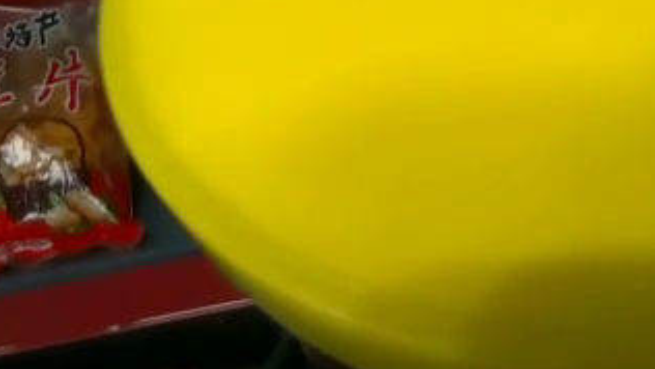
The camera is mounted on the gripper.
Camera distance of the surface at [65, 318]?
About 46.9 cm.
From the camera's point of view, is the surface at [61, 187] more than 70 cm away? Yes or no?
No.
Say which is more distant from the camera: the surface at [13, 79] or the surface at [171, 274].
The surface at [13, 79] is deeper.
